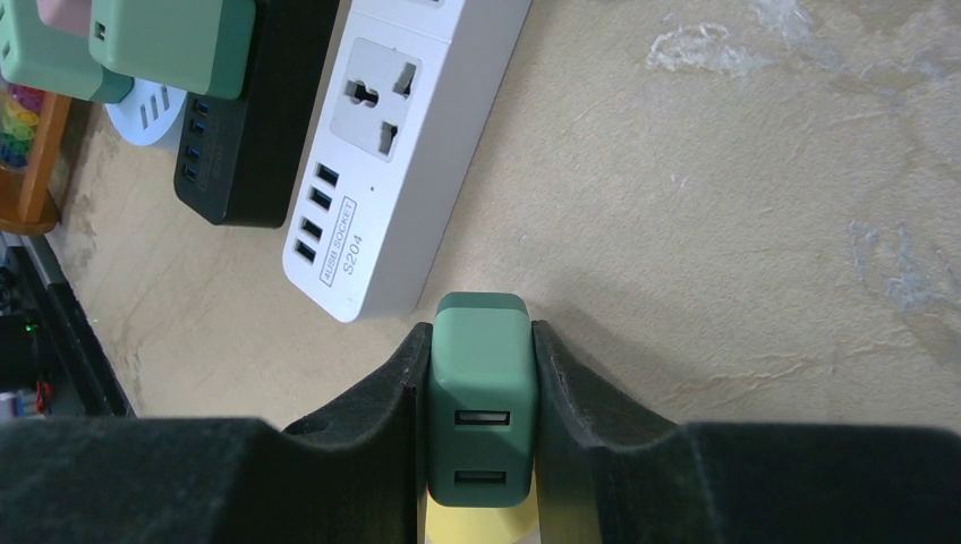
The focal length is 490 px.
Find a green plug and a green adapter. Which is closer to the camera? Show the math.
Green plug: pixel (48, 62), depth ≈ 22.9 cm
Green adapter: pixel (482, 382), depth ≈ 10.9 cm
Compare the depths: 10.9 < 22.9
Closer to the camera: green adapter
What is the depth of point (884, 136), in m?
0.12
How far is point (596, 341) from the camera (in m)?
0.16
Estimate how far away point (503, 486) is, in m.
0.12
